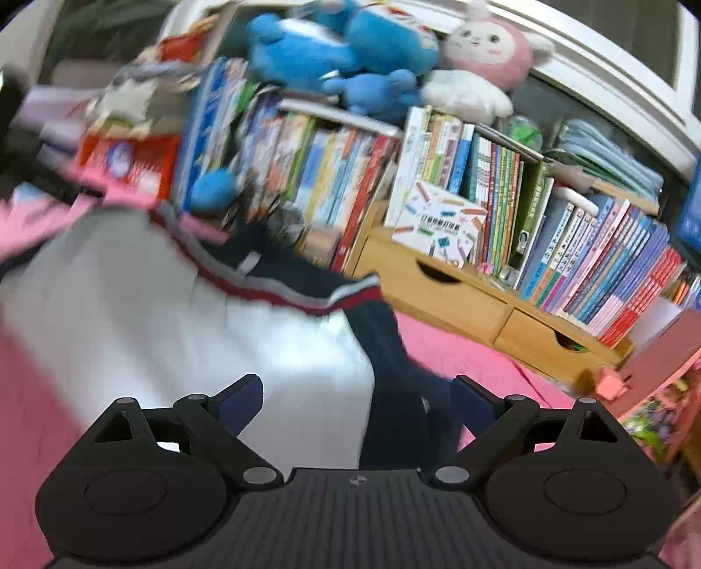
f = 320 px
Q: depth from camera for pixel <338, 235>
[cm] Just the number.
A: 49.8
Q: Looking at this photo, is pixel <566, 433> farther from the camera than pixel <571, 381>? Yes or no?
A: No.
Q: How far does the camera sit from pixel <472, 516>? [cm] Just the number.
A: 4.3
